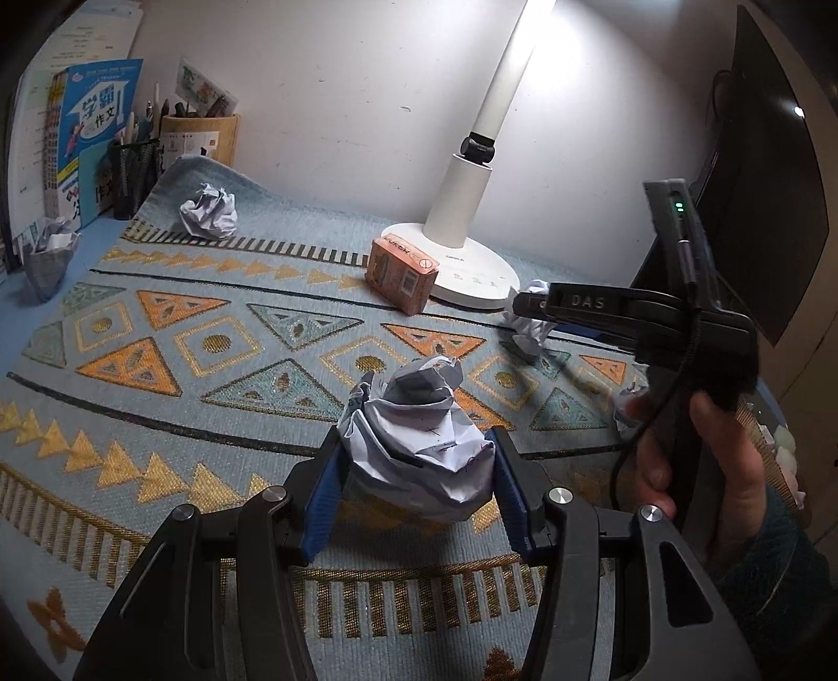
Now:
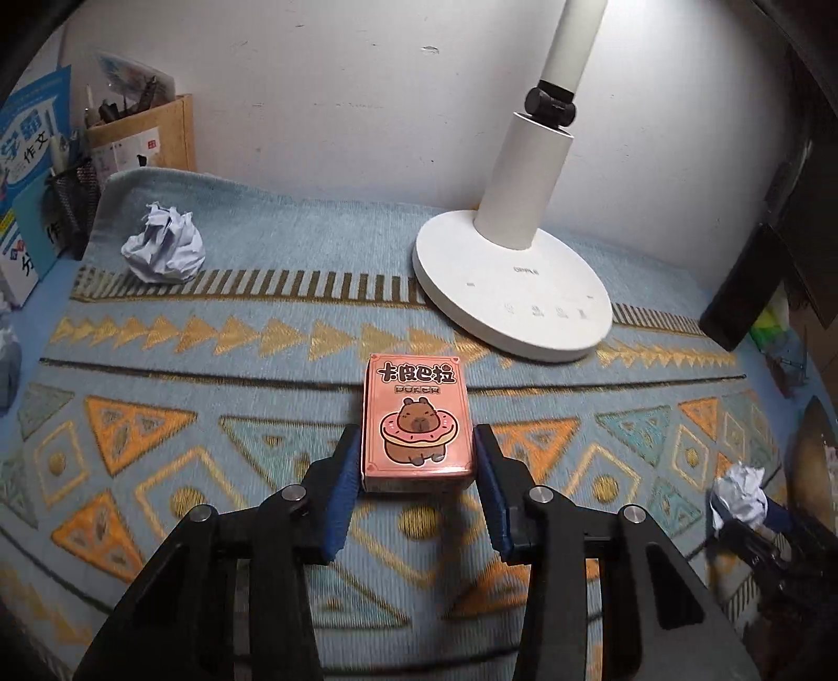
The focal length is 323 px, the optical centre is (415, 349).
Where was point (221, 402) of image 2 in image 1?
[248, 297]
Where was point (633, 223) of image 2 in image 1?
[554, 241]
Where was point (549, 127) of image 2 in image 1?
[475, 163]
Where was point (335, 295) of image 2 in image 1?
[325, 258]
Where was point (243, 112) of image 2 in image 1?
[272, 136]
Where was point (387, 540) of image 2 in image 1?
[347, 370]
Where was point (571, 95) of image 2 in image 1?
[492, 141]
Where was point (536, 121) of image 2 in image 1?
[466, 159]
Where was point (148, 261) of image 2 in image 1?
[199, 218]
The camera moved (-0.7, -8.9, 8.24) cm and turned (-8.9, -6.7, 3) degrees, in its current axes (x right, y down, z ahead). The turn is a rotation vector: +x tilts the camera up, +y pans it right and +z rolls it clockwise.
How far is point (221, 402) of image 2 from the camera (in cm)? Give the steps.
In image 1: (248, 297)
Lens distortion: too large to triangulate
Depth ≈ 12.9 cm
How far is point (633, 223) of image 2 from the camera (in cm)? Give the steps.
In image 1: (554, 241)
Lens distortion: too large to triangulate
Depth ≈ 28.5 cm
